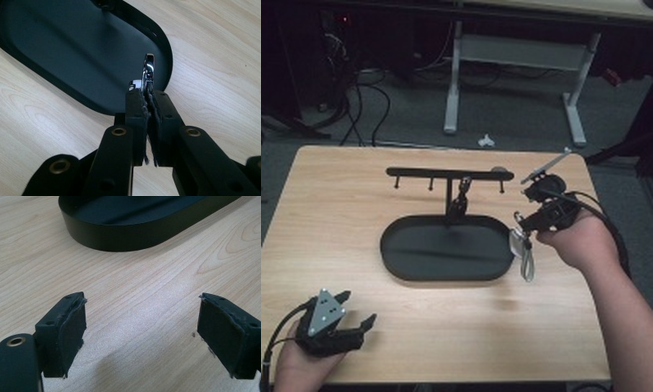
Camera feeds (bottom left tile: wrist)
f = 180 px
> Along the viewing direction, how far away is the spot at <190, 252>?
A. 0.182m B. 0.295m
A
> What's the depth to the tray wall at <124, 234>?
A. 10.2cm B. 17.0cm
B
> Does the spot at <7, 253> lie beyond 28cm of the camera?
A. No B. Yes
A
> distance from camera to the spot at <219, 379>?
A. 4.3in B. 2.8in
A
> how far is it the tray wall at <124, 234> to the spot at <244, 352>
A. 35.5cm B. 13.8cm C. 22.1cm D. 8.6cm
B
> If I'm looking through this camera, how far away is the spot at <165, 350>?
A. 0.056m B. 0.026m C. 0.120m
C
